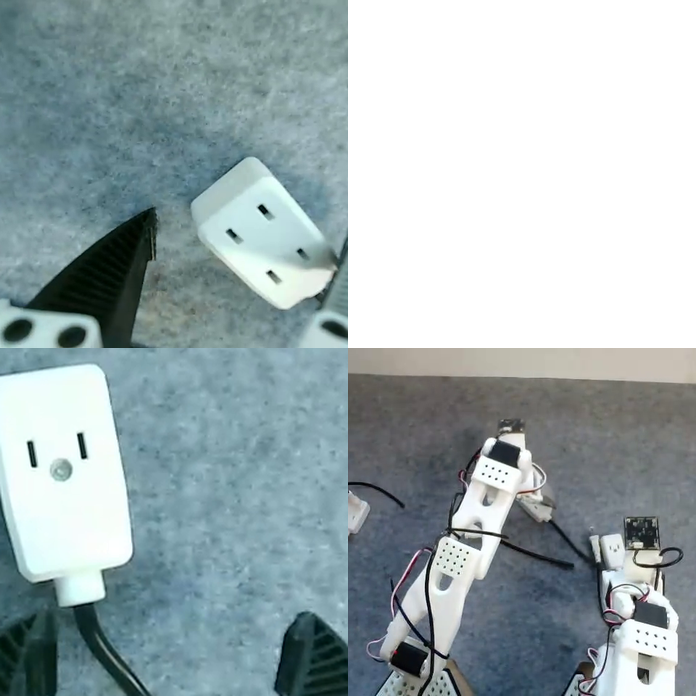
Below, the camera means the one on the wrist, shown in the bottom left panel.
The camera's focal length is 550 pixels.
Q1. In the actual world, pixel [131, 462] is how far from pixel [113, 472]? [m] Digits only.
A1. 0.021

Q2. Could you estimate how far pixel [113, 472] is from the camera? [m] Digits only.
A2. 0.129

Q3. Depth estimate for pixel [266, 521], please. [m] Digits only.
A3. 0.156

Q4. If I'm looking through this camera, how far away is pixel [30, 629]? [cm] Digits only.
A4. 11.0

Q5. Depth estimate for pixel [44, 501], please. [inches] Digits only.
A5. 4.9

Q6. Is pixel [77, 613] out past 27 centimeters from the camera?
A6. no

